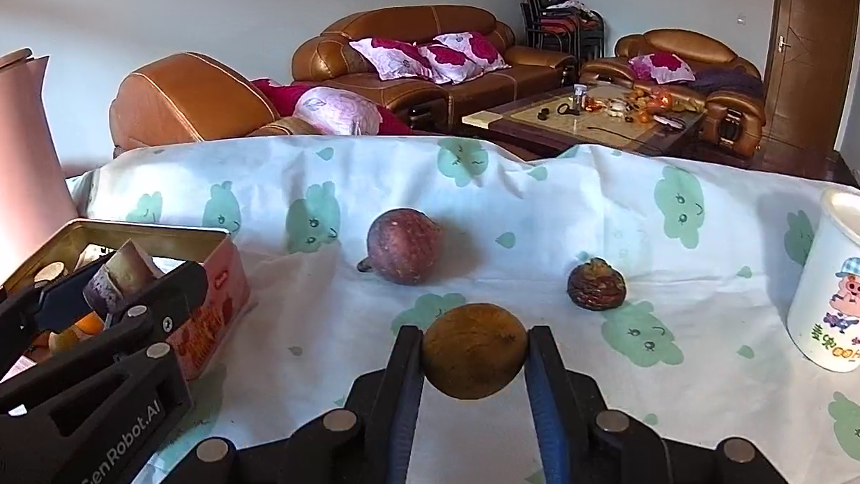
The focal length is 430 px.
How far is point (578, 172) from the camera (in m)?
0.313
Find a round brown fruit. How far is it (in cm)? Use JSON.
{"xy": [475, 351], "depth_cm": 10.6}
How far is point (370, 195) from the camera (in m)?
0.318
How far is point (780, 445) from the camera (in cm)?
16.2
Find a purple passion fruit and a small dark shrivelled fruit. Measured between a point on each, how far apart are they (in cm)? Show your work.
Purple passion fruit: pixel (405, 247), depth ≈ 26.2 cm
Small dark shrivelled fruit: pixel (596, 283), depth ≈ 25.9 cm
Offset across the image ≈ 12.0 cm
Depth offset = 26.2 - 25.9 = 0.3 cm
Total distance = √(offset across the image² + depth offset²) = √(12.0² + 0.3²) = 12.0 cm
